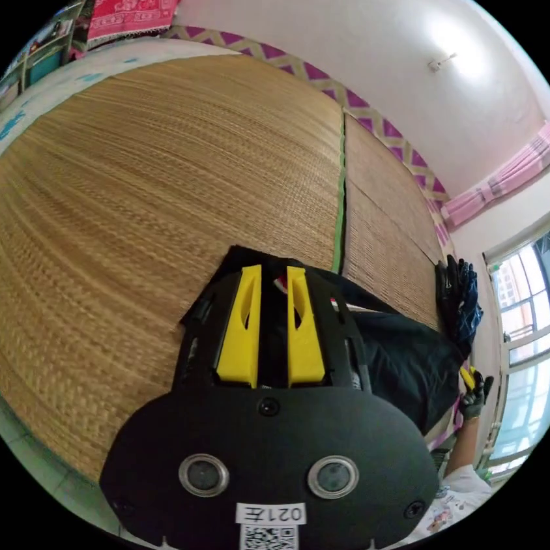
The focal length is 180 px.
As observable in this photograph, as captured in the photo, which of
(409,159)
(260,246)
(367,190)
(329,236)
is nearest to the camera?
(260,246)

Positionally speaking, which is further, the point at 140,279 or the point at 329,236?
the point at 329,236

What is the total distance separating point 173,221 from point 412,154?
199.2 cm

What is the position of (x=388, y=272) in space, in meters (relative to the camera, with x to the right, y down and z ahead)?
(0.295, -0.005, 0.426)

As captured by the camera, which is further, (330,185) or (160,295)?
(330,185)

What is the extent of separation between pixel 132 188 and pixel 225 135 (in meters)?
0.225

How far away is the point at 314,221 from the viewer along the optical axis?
33.4cm

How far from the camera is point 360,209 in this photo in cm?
45.4

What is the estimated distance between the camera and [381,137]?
1158 millimetres

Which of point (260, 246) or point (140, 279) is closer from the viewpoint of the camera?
point (140, 279)

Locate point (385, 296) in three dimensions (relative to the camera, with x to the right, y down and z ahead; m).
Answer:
(0.260, 0.052, 0.385)

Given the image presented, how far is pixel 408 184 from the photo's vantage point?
0.996 meters

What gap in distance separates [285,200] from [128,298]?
0.288 m

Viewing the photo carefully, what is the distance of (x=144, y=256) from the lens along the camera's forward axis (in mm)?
187

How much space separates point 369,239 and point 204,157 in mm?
410

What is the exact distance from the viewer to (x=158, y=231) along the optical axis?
0.665 feet

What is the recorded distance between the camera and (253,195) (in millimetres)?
288

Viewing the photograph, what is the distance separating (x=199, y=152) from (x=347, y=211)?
34.6 centimetres

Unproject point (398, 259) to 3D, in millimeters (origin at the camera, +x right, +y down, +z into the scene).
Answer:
(376, -45, 483)

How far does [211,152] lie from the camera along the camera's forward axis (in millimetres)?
278

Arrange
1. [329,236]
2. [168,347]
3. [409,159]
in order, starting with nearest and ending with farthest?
[168,347]
[329,236]
[409,159]

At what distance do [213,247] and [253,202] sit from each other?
10.6cm

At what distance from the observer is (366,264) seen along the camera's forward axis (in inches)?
15.05
